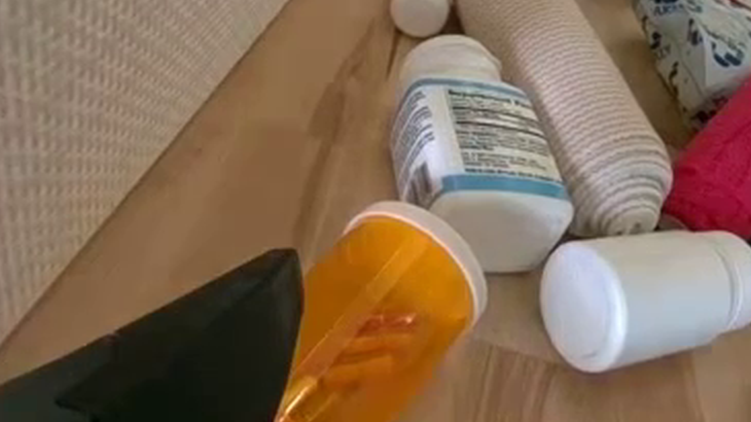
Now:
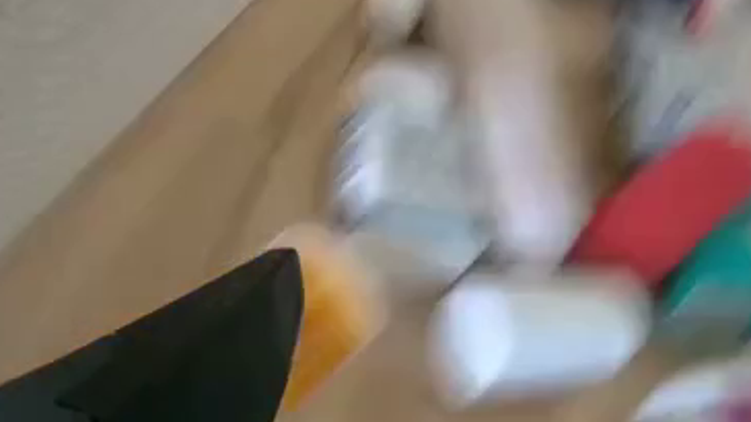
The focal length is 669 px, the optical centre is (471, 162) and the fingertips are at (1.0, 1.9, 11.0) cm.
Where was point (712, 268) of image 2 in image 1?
out of view
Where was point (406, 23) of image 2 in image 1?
[438, 15]
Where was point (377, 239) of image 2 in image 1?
[457, 217]
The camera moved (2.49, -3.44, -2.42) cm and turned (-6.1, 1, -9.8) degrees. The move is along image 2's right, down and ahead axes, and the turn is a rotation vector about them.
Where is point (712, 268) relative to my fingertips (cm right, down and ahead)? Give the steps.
In image 1: out of view, so can't triangulate
Estimated depth ≈ 30.4 cm
Right of the camera = (x − centre x) × depth / focal length = (712 − 471) × 30.4 / 669 = 11.0 cm
Down from the camera = (y − centre y) × depth / focal length = (268 − 162) × 30.4 / 669 = 4.8 cm
Offset = (right, down, depth) − fingertips = (11.0, 4.8, 30.4) − (1.0, 1.9, 11.0) = (10.0, 2.9, 19.4) cm
If I closed now, would that point be between the fingertips? no
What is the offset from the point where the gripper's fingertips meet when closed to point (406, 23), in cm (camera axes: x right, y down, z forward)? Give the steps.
In image 1: (438, 15)
Lens distortion: small
Corrected for the turn = (438, 15) rotated by (6.1, -1, 9.8) degrees = (458, -66)
Shift in y = -66 − 23 = -89 px
Pixels from centre = -66 − 162 = -228 px
Depth = (focal length × move down − pixels from centre × move ahead) / shift = (669 × (-3.44) − (-228) × (-2.42)) / (-89) = (-2301.36 − 551.76) / (-89) = -2853.12 / (-89) = 32.1 cm
Right of the camera = (x − centre x) × depth / focal length = (406 − 471) × 32.1 / 669 = -3.1 cm
Down from the camera = (y − centre y) × depth / focal length = (23 − 162) × 32.1 / 669 = -6.7 cm
Offset = (right, down, depth) − fingertips = (-3.1, -6.7, 32.1) − (1.0, 1.9, 11.0) = (-4.1, -8.6, 21.1) cm
If I closed now, would that point be between the fingertips? no
